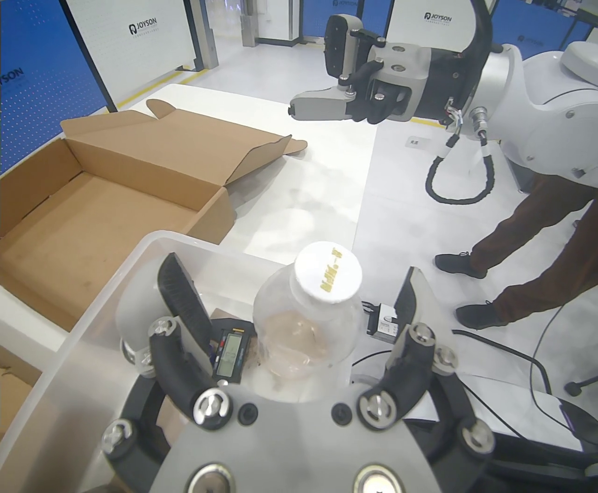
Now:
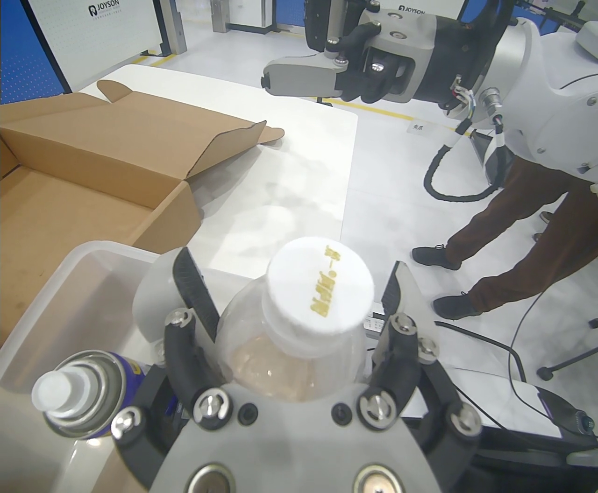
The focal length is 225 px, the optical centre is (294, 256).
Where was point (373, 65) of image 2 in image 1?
[376, 95]
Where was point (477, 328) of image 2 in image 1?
[502, 339]
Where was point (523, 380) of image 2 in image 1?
[548, 392]
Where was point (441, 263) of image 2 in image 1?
[465, 271]
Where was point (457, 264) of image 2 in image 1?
[482, 272]
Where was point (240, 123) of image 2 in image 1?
[270, 137]
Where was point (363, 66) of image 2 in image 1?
[369, 95]
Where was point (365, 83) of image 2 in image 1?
[369, 109]
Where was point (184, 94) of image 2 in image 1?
[219, 110]
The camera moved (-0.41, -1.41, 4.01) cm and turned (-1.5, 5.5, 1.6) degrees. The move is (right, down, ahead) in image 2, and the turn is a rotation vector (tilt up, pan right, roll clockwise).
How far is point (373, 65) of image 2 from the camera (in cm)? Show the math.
Match in image 1: (376, 95)
Lens distortion: too large to triangulate
Depth by eye ≈ 13.4 cm
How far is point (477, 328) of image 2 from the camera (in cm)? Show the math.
Match in image 1: (502, 339)
Lens distortion: too large to triangulate
Depth by eye ≈ 100.3 cm
